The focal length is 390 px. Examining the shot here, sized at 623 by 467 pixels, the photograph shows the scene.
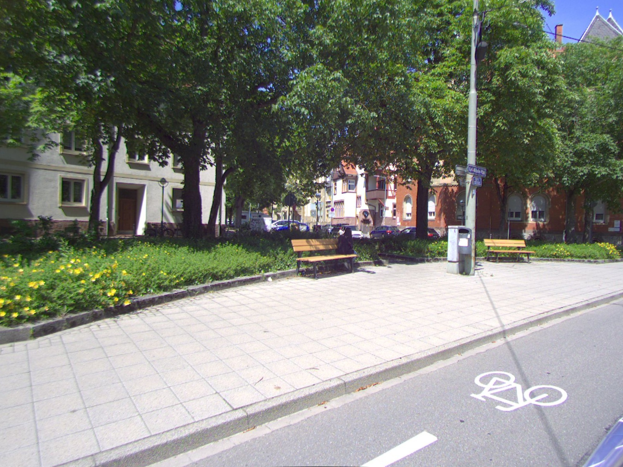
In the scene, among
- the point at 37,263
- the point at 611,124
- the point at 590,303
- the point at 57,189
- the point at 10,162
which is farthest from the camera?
the point at 57,189

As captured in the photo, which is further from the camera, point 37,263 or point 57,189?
point 57,189

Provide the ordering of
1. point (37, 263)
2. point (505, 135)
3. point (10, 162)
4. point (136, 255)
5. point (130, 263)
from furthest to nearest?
point (10, 162) → point (505, 135) → point (136, 255) → point (130, 263) → point (37, 263)

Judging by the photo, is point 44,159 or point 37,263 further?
point 44,159

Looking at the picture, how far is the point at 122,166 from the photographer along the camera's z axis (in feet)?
83.6

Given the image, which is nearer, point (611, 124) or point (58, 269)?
point (58, 269)

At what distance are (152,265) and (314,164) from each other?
9.86 m

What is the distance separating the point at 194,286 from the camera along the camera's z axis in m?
6.62

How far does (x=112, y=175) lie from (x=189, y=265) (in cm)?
2144

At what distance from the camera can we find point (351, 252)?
9.90 m

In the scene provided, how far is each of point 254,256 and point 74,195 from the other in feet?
67.7

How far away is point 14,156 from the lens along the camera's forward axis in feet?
69.5

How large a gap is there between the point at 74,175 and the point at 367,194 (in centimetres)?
4052

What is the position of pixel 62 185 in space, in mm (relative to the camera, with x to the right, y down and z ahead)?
(-17354, -3196, 27335)

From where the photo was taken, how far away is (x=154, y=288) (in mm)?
6023

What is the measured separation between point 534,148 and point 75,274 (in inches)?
650

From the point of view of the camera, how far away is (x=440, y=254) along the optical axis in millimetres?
14222

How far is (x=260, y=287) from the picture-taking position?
7.34 meters

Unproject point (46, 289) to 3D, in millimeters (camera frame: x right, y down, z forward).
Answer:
(-3147, 636, 4678)

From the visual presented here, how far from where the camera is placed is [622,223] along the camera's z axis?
106 ft

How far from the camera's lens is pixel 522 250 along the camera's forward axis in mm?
14511

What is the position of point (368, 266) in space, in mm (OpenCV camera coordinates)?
(1636, 915, 10973)

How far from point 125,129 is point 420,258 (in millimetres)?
9730
